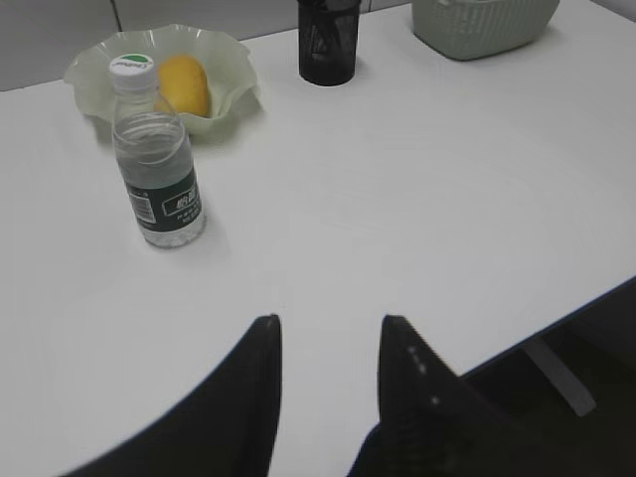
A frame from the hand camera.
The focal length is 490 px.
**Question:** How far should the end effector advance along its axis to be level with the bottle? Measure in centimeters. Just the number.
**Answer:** 26.7

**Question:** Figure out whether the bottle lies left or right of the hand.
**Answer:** left

